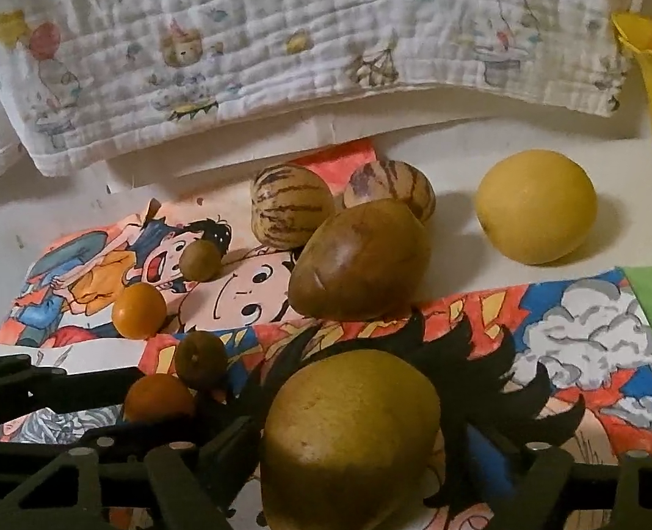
depth of the point at x=85, y=239	407 millimetres
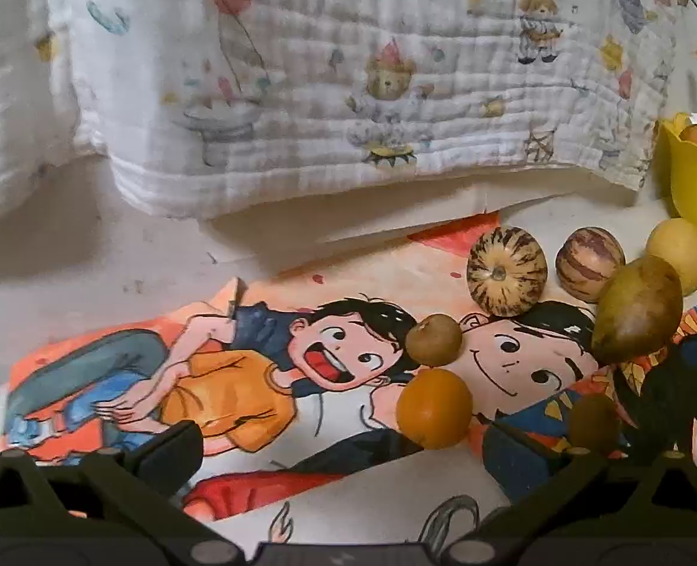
depth of the point at x=89, y=320	251 millimetres
